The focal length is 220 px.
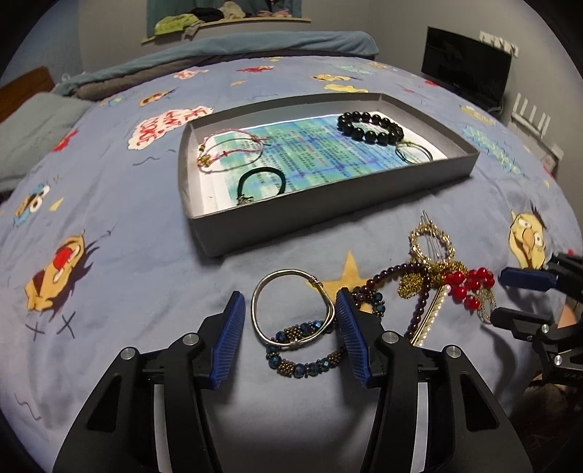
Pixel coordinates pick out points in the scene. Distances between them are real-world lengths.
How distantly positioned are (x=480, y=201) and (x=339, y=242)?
6.78 inches

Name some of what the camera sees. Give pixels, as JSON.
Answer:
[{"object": "silver bangle", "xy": [293, 309]}]

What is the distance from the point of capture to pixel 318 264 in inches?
5.36

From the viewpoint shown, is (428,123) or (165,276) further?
(428,123)

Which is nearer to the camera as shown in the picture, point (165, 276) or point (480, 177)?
point (165, 276)

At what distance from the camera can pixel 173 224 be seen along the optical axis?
6.23 inches

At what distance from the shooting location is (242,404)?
0.291 ft

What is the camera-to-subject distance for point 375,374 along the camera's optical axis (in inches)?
2.39

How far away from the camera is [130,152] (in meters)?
0.24

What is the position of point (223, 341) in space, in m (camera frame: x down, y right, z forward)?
(0.040, -0.027, 0.080)

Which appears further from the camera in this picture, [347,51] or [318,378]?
[347,51]

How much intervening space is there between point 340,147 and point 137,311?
0.773 feet

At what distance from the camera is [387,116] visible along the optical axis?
11.46 inches

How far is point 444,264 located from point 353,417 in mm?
114

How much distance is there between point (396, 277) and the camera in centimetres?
13.4

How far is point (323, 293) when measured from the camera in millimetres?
125

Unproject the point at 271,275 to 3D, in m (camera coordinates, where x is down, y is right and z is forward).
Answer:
(0.020, -0.012, 0.130)

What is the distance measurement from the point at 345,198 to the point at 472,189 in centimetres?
16.8
